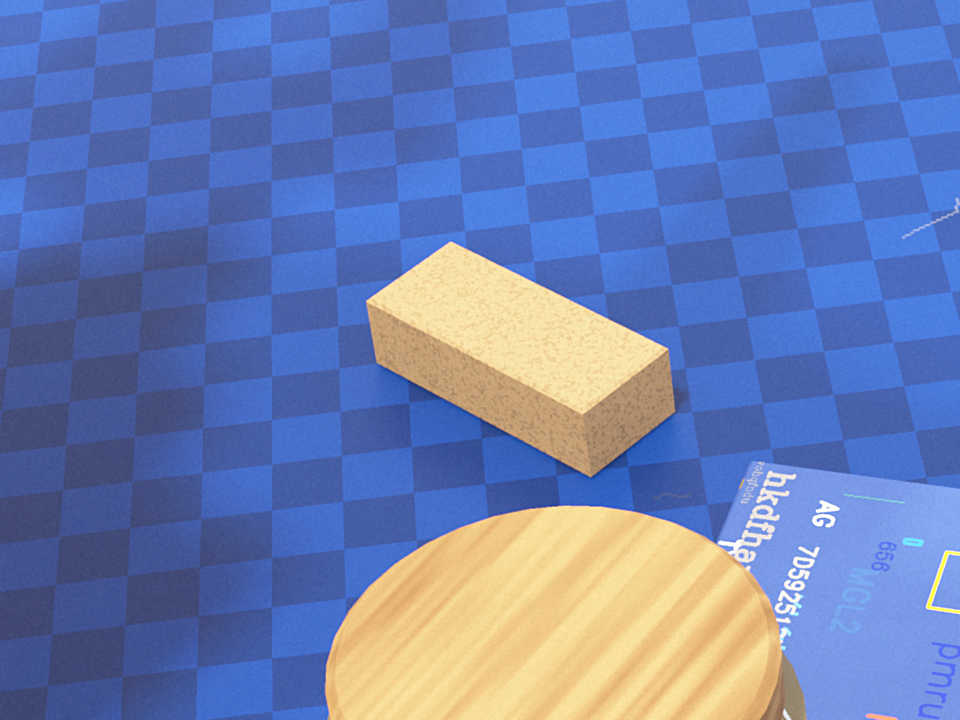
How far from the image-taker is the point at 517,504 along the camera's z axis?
760 mm

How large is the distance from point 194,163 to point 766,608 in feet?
1.15

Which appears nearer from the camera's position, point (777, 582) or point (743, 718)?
point (743, 718)

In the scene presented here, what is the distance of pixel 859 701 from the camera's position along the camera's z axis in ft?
2.17

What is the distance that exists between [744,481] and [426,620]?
15.4 cm

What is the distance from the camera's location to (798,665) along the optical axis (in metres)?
0.67

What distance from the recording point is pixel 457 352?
777 mm

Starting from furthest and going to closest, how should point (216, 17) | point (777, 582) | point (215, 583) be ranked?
point (216, 17) → point (215, 583) → point (777, 582)

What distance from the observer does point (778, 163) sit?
0.85 meters

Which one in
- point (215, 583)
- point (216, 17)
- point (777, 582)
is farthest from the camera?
point (216, 17)

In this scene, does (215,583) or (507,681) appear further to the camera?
(215,583)

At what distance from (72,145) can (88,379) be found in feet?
0.35

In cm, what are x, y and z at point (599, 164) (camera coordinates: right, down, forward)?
(3.1, -5.1, 86.3)

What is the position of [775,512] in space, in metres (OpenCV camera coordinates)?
(0.064, 0.033, 0.709)

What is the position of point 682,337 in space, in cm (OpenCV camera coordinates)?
(5.0, -0.6, 80.2)

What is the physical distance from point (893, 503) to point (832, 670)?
5.3cm

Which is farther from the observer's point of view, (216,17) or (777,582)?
(216,17)

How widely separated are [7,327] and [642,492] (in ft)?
0.59

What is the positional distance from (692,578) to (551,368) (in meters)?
0.19

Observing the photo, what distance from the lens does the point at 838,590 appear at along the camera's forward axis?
0.69m

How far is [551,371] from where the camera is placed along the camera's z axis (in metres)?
0.76

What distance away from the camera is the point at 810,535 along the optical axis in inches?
27.63

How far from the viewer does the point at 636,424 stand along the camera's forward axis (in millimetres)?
769
